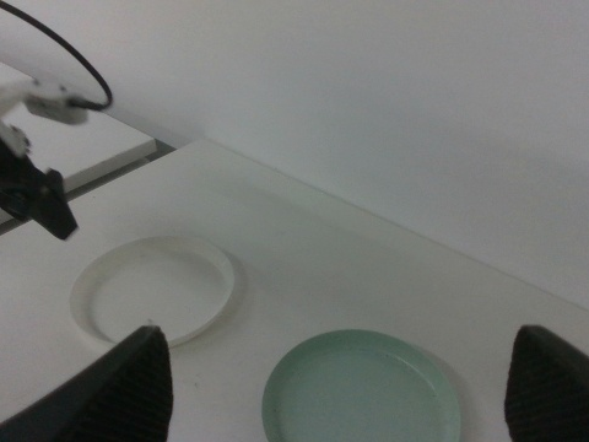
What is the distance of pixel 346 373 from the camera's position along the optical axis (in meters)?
0.57

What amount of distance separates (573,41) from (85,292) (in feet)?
1.93

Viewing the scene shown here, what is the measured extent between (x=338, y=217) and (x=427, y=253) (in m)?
0.14

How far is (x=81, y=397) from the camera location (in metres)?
0.09

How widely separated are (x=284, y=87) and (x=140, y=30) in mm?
324

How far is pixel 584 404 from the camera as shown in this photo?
0.290 feet

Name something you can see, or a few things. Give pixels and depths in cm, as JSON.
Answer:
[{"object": "green bowl", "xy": [362, 399], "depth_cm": 54.9}, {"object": "white bowl", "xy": [152, 291], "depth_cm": 66.6}]

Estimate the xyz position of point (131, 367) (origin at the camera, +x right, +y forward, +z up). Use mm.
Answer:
(-28, 97, -25)

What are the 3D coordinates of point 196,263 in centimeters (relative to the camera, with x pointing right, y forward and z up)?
(-12.5, 71.0, -5.4)

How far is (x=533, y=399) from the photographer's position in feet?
0.35

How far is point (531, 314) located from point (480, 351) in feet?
0.31

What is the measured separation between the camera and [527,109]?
593 millimetres

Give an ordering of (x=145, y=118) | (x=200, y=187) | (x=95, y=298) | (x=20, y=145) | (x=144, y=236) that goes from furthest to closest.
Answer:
(x=145, y=118)
(x=200, y=187)
(x=144, y=236)
(x=95, y=298)
(x=20, y=145)

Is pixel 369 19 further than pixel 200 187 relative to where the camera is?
No

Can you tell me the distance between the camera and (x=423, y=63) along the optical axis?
646 millimetres

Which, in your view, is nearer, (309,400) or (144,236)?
(309,400)

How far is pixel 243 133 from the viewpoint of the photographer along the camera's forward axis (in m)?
0.92

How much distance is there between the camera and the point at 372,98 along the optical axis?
717 millimetres
